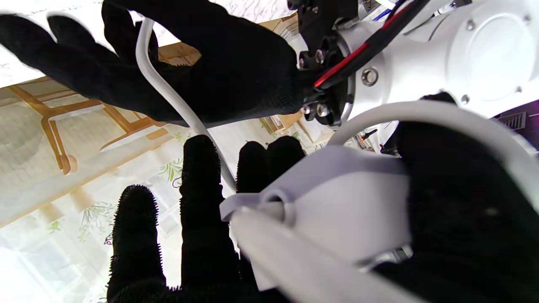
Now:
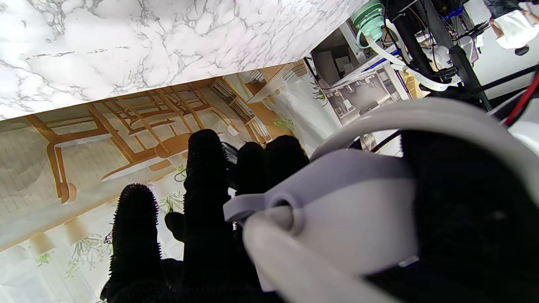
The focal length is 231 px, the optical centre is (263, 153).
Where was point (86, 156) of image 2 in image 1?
[82, 128]
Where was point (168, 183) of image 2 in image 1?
[166, 150]
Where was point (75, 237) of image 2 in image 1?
[81, 205]
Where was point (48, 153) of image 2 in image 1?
[43, 127]
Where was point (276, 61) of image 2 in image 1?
[267, 16]
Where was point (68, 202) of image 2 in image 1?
[70, 173]
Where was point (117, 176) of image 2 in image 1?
[115, 146]
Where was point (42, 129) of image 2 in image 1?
[34, 103]
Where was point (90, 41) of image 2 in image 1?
out of view
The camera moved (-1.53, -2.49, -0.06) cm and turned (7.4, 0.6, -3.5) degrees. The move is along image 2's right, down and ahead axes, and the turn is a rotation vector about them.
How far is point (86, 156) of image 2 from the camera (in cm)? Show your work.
Same point in image 1: (82, 128)
Lens distortion: small
Without the rotation = (82, 128) rotated by (-7.4, -0.6, 3.5) degrees = (81, 147)
Disparity in y = 147 - 156 = -9 px, too small to triangulate
Depth ≈ 58.3 cm
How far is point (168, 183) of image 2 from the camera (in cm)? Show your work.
Same point in image 1: (166, 150)
Lens distortion: small
Without the rotation = (166, 150) rotated by (-7.4, -0.6, 3.5) degrees = (162, 174)
Disparity in y = 174 - 183 = -9 px, too small to triangulate
Depth ≈ 66.3 cm
